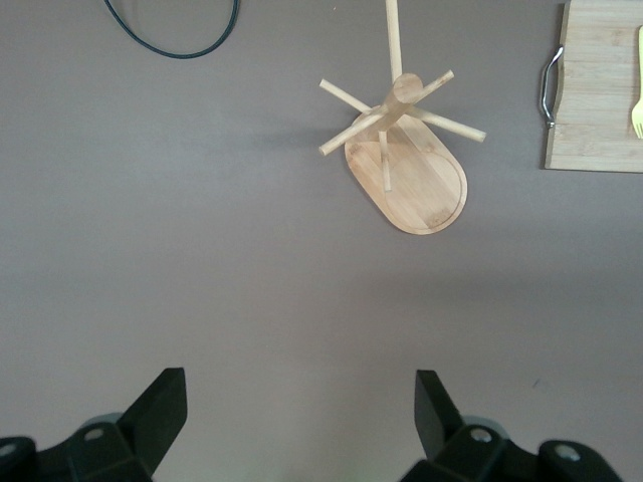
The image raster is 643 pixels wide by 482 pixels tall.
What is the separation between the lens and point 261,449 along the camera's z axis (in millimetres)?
691

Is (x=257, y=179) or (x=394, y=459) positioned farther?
(x=394, y=459)

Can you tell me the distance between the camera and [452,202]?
608 millimetres

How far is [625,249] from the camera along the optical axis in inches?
24.42

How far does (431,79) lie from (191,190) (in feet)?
1.352

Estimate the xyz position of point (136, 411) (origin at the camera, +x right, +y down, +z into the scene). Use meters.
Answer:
(-0.057, 0.050, 0.117)

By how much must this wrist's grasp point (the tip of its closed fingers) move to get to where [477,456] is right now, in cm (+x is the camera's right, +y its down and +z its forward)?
(4.8, -1.0, -6.8)

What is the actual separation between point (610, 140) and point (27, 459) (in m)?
0.732

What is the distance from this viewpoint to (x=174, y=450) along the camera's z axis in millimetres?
696

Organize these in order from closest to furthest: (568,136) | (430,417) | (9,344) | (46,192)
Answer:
(430,417), (568,136), (46,192), (9,344)

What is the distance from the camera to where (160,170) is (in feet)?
2.038

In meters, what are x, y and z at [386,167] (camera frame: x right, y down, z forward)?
(0.080, -0.102, 0.508)

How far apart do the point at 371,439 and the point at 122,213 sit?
0.573 m

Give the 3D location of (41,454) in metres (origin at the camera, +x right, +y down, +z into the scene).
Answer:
(-0.076, 0.056, 0.103)

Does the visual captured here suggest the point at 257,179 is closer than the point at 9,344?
Yes

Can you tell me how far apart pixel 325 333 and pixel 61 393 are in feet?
1.578

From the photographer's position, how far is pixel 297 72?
59.3 cm

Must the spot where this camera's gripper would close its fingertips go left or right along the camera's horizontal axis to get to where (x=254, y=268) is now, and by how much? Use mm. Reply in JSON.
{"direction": "left", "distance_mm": 105}

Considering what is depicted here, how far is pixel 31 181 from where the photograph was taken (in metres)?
0.628

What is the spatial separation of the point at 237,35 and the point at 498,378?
69.7cm

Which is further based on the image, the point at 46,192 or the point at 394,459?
the point at 394,459

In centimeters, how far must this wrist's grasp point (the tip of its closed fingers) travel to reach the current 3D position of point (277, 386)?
54.3

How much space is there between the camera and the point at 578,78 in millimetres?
571

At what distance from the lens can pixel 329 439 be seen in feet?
2.247

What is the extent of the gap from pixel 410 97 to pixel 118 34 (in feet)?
1.687

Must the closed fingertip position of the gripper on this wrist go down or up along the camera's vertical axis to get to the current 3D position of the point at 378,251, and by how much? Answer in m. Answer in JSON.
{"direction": "up", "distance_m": 0.052}

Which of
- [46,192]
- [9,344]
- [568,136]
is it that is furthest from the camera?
[9,344]
